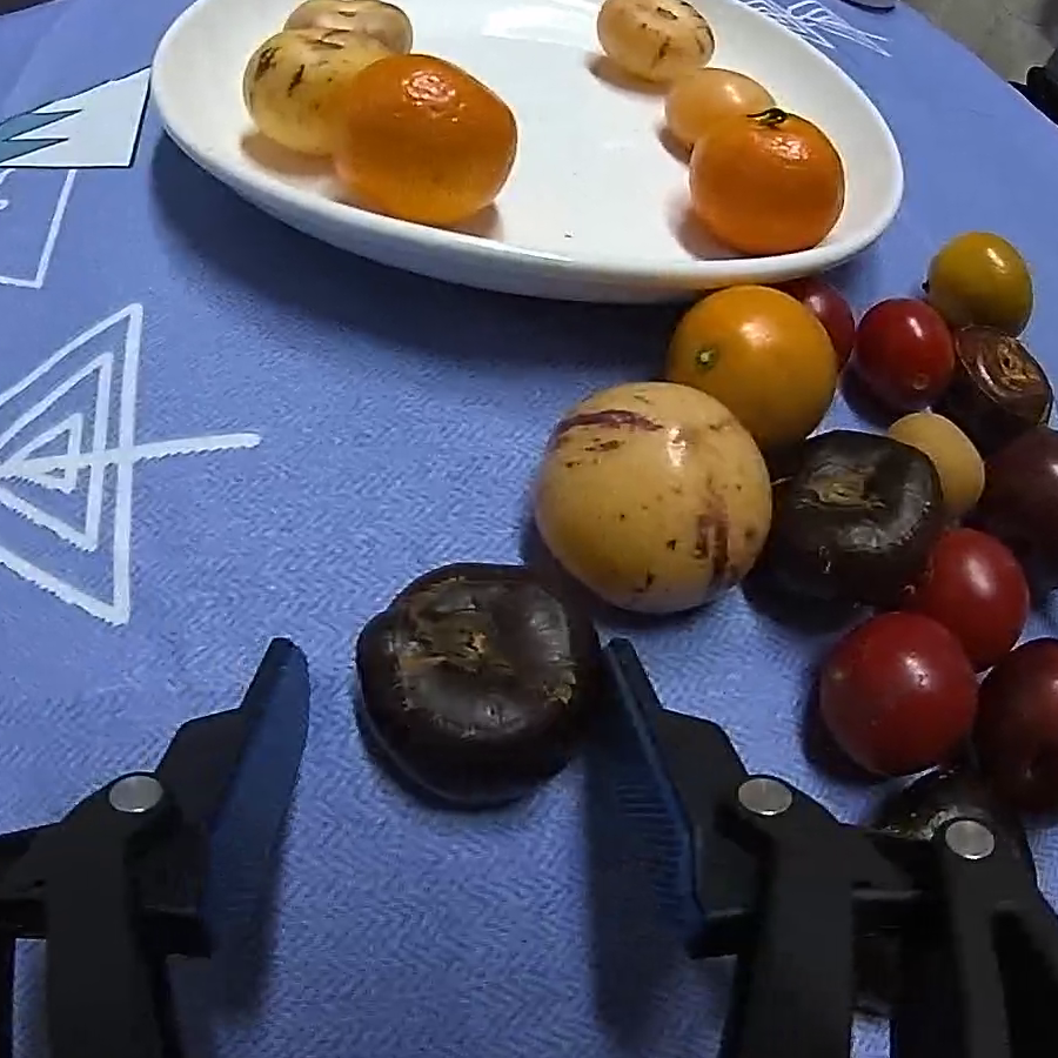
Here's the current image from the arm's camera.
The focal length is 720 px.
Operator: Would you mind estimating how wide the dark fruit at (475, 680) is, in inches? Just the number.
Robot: 1.5
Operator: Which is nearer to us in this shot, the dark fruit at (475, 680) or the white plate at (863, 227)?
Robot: dark fruit
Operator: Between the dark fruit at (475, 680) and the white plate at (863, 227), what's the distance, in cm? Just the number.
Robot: 15.8
